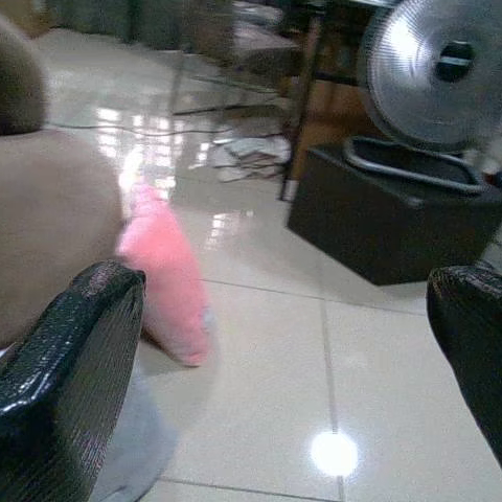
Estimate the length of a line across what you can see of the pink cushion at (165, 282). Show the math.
Actual span ≈ 39.4 cm
Endpoints: (133, 193), (195, 365)
Span in pixels = √((195 − 133)² + (365 − 193)²) = 183 px
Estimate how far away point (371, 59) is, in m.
1.081
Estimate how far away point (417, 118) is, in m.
1.104
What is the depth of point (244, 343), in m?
1.020
